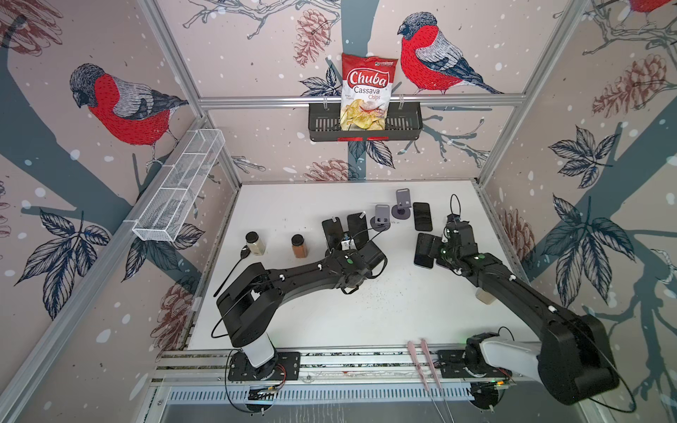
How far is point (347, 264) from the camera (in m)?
0.609
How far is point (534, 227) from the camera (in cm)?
95.6
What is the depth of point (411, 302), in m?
0.861
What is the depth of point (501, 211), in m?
1.128
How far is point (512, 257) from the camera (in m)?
1.031
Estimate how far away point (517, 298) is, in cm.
50.7
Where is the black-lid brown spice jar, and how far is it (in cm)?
(298, 240), 90.8 cm
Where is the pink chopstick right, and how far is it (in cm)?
(425, 344), 79.4 cm
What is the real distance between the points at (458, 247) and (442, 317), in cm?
31.5
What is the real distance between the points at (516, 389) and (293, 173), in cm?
111.3
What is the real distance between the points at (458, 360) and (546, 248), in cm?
48.4
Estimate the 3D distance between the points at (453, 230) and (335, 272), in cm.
34.1
